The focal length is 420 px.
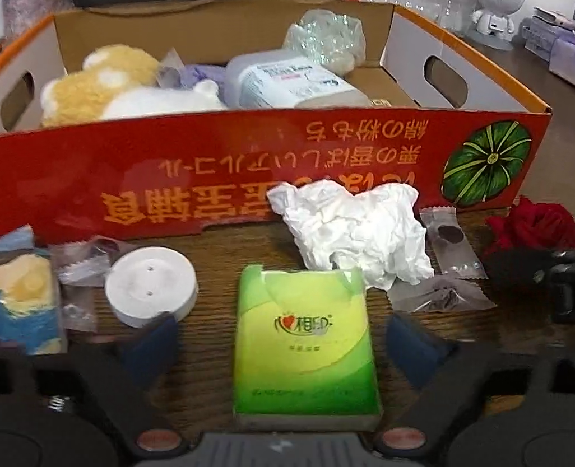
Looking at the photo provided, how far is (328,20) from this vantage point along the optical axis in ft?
1.046

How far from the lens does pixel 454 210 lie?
0.749 ft

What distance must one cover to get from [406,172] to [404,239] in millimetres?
42

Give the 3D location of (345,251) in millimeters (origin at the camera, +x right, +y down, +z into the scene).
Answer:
(25, 8, 181)

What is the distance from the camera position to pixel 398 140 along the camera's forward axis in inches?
7.43

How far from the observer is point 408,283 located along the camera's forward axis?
0.191 m

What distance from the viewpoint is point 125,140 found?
0.161 metres

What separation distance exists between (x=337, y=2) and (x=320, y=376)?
33.7cm

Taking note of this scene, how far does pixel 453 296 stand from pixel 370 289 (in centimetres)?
4.0

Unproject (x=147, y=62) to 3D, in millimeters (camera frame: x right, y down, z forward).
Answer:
(-92, -111, 247)

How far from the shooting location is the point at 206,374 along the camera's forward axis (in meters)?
0.156

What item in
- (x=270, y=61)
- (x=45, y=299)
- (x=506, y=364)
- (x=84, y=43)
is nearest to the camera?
(x=506, y=364)

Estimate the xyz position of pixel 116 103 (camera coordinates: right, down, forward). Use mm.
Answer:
(-91, -69, 203)

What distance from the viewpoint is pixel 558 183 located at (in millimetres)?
278

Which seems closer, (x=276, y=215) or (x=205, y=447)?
(x=205, y=447)

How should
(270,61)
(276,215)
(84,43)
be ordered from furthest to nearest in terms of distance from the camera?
1. (84,43)
2. (270,61)
3. (276,215)

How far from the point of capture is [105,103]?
20.3 centimetres

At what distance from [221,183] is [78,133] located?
68mm

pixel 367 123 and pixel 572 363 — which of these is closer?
pixel 572 363

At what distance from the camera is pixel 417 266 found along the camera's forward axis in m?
0.181

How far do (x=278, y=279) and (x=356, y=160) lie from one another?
6.9 centimetres

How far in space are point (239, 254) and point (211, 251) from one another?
14 millimetres
